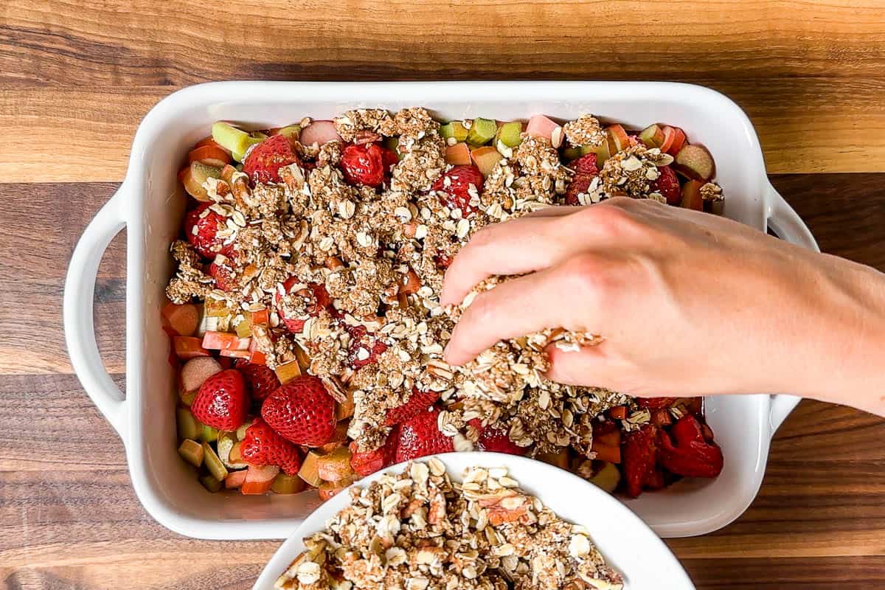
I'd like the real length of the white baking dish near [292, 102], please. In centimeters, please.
About 39.5 centimeters

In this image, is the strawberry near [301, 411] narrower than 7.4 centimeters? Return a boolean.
True

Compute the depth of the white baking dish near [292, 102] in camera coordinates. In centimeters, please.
About 54.4 centimeters

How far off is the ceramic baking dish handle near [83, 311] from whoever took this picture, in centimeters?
About 53.0 centimeters

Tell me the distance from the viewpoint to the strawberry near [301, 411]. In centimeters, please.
About 53.9 centimeters

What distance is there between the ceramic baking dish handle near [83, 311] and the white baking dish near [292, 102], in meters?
About 0.152 meters

